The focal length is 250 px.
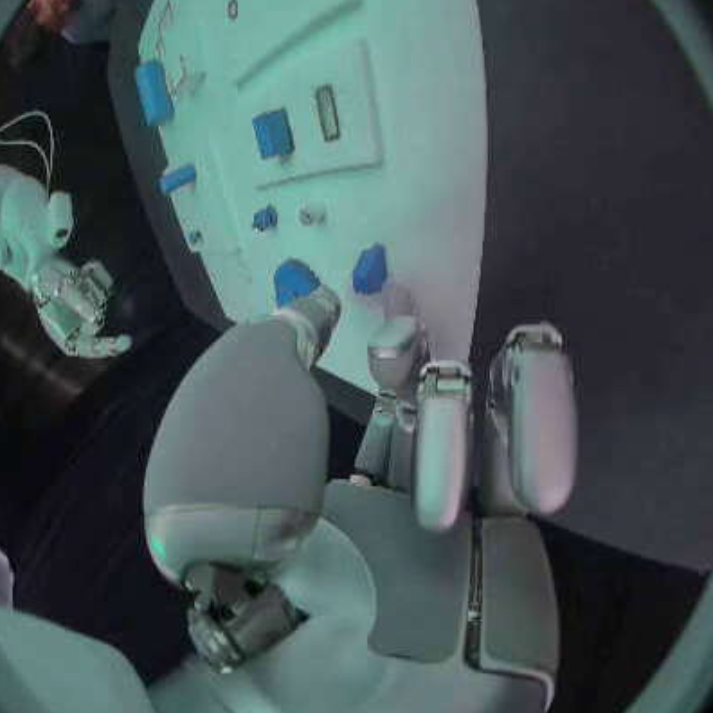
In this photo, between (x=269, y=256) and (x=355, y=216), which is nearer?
(x=355, y=216)

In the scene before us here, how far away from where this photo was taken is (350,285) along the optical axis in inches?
7.18

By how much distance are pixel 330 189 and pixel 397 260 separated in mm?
56

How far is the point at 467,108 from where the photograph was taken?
0.078 m

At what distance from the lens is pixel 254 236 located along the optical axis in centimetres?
21.3

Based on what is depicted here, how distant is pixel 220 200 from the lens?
0.667 ft

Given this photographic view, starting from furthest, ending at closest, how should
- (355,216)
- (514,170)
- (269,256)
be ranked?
(269,256) > (355,216) > (514,170)

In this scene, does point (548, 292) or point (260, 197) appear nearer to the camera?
point (548, 292)

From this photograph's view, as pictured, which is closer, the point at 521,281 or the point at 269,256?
the point at 521,281

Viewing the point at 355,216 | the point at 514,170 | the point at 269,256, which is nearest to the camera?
the point at 514,170

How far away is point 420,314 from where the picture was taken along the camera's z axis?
0.162 metres

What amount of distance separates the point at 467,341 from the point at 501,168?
0.087 meters

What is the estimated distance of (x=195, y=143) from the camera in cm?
17.5

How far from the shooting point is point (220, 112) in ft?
0.461

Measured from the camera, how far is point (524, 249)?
0.328ft

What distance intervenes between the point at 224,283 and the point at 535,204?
361 millimetres

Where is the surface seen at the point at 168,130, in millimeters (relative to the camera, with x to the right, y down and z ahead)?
(-224, -216, 188)

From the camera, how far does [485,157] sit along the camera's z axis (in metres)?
0.087

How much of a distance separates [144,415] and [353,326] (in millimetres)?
1023

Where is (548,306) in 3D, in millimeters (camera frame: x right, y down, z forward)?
(103, -20, 108)

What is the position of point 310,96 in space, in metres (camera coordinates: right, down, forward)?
(-0.024, -0.114, 0.103)

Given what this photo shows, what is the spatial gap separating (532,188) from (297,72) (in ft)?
0.429

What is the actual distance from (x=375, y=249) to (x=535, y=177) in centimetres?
9.4
